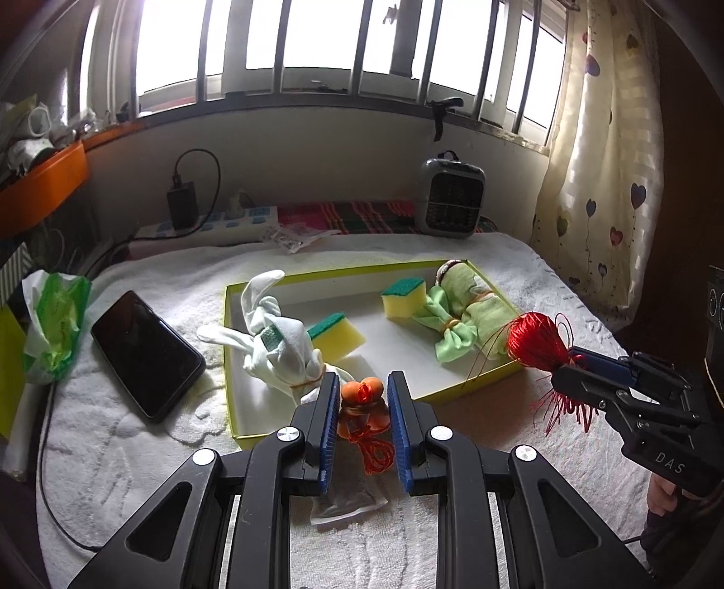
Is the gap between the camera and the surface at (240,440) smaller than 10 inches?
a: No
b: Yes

b: Yes

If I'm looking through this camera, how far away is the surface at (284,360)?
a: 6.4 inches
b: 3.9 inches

a: 6.4 inches

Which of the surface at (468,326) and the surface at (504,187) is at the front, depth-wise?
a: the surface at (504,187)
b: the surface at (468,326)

b: the surface at (468,326)

